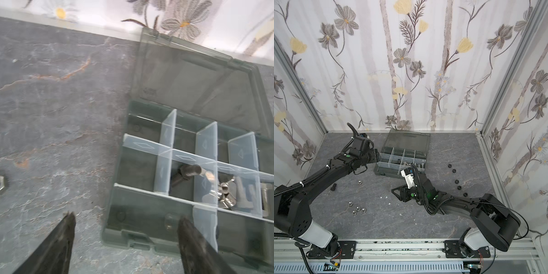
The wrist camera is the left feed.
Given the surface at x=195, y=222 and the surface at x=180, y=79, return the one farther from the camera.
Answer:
The surface at x=180, y=79.
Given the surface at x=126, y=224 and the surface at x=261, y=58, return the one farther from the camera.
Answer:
The surface at x=261, y=58.
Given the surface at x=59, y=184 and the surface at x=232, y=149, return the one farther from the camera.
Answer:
The surface at x=232, y=149.
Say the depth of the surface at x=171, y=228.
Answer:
Roughly 251 mm.
